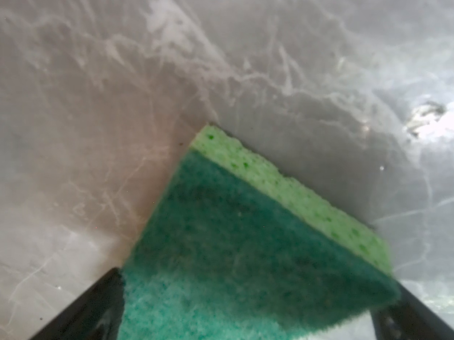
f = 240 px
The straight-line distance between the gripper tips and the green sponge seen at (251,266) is 3 cm.
